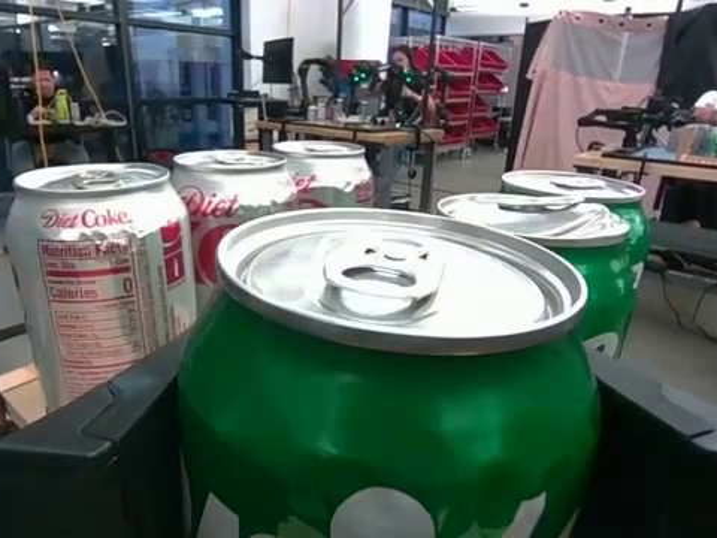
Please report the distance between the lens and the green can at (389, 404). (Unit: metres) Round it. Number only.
0.06
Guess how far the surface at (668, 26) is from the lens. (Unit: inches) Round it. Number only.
139
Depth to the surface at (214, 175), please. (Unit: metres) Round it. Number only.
0.21
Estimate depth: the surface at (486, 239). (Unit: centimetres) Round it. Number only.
9
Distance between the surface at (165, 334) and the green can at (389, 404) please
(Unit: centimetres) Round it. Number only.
15
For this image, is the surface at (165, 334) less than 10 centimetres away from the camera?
no
